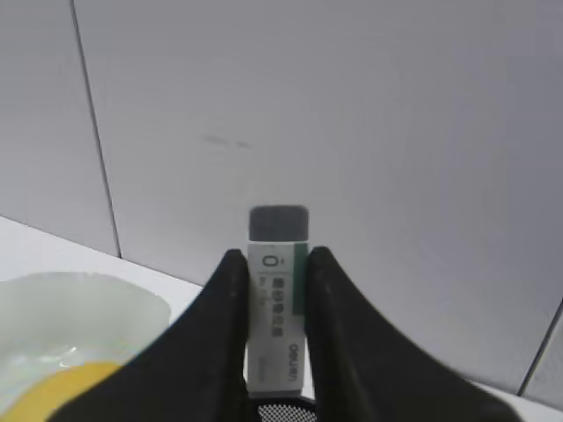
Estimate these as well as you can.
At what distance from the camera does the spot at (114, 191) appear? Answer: 41.6 centimeters
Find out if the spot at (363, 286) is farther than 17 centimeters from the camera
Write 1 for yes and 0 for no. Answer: 1
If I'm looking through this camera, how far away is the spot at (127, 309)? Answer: 34.1 centimeters
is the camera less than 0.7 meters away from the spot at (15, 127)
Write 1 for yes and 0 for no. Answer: 1
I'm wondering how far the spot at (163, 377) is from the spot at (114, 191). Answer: 38.2 centimeters
